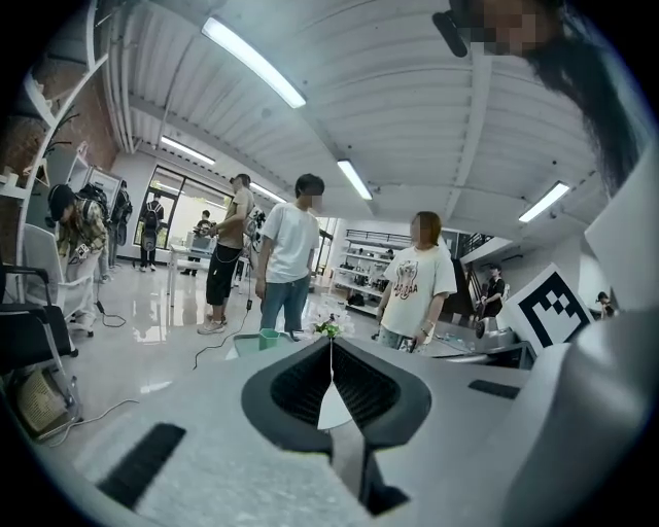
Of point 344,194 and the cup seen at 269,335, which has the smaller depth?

cup seen at 269,335

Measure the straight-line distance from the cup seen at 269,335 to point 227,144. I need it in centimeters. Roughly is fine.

363

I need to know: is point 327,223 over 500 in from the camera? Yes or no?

no

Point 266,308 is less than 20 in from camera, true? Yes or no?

no

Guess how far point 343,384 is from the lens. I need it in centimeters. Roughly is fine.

9

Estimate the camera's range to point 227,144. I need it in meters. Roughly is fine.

2.30

